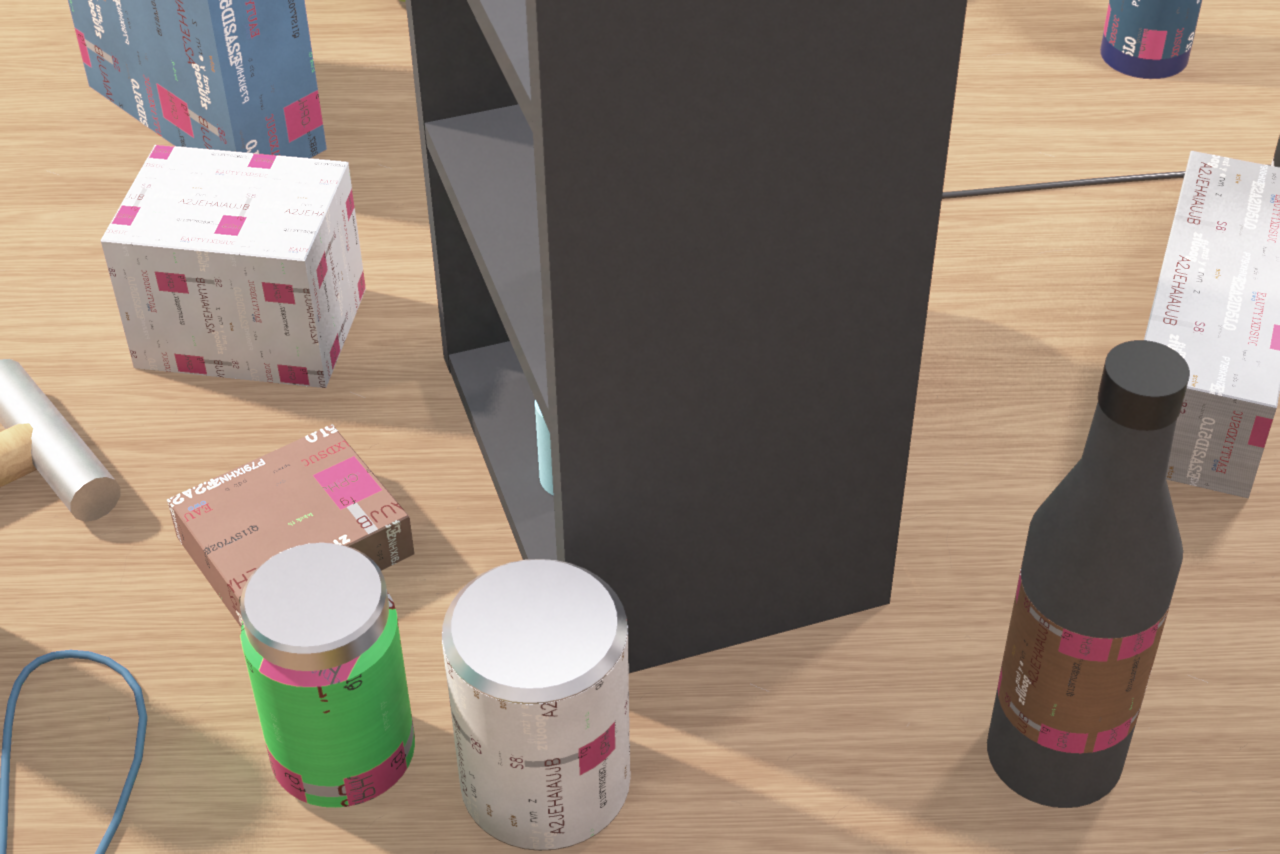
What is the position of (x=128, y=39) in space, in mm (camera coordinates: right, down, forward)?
(-305, -231, 1147)

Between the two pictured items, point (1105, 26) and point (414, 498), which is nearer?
point (414, 498)

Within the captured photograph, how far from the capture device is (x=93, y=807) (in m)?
0.834

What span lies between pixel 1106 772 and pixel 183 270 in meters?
0.513

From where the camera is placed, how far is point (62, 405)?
3.331ft

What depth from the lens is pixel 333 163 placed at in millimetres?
1017

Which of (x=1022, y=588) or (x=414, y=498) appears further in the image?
(x=414, y=498)

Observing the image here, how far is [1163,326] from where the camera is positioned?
957mm

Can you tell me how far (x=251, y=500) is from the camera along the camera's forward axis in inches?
36.44

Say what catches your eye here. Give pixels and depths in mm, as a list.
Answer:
- box (237, 265): 970 mm

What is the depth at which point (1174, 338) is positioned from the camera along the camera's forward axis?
0.950 metres

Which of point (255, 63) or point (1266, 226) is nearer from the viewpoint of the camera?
point (1266, 226)

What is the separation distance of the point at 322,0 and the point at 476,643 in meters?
0.673

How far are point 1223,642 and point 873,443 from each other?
205mm

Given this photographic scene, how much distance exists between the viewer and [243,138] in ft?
3.674

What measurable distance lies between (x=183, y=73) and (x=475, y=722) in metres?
0.519

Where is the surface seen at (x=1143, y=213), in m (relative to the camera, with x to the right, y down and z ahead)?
(0.295, -0.125, 1.125)

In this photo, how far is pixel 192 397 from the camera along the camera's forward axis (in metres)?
1.019
